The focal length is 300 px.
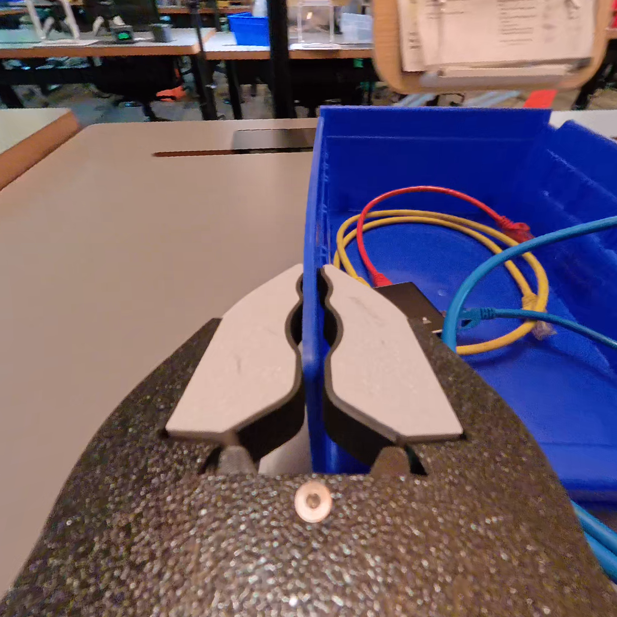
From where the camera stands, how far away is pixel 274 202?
356 millimetres

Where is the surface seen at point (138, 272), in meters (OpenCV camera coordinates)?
(-0.150, -0.033, 0.270)

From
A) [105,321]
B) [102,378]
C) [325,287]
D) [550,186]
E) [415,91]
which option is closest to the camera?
[325,287]

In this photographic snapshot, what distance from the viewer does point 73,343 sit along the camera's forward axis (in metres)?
0.219

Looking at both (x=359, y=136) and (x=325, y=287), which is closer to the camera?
(x=325, y=287)

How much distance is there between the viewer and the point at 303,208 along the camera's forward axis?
345 mm

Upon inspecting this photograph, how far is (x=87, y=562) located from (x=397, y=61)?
49.2cm

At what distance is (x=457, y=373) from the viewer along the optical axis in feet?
0.250

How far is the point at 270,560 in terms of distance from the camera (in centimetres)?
4.5

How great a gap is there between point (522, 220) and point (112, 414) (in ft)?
1.155

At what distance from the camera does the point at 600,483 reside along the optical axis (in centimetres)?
10.9

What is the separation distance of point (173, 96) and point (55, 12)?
791mm

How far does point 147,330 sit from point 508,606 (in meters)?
0.236

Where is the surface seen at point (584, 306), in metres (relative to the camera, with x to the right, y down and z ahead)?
(0.203, -0.002, 0.217)

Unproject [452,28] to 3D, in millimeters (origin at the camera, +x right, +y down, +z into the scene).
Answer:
(180, -351, 355)

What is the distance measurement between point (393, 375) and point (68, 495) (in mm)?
68

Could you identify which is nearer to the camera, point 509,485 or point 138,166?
point 509,485

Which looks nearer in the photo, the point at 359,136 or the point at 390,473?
the point at 390,473

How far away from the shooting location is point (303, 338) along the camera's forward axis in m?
0.101

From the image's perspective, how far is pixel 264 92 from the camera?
143.75 inches

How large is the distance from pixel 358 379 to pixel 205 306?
193mm

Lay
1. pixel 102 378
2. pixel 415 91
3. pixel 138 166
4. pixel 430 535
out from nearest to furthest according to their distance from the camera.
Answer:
pixel 430 535, pixel 102 378, pixel 415 91, pixel 138 166

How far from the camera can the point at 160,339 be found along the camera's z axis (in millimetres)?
222
